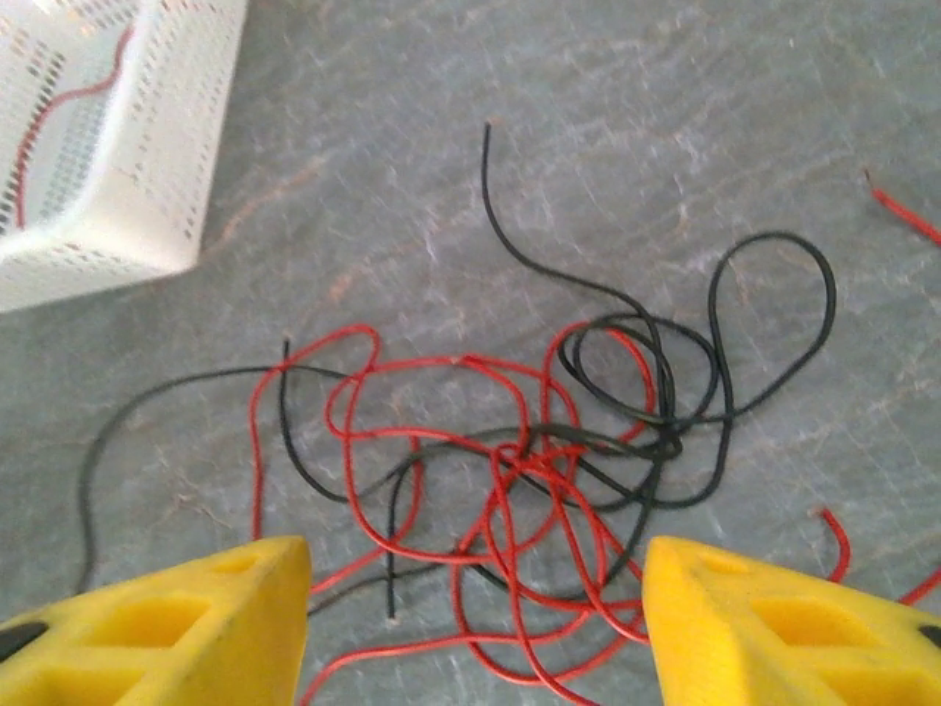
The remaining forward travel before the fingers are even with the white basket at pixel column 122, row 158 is 24.5 centimeters.
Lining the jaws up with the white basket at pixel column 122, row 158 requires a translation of 18.7 centimeters to the left and 3.1 centimeters up.
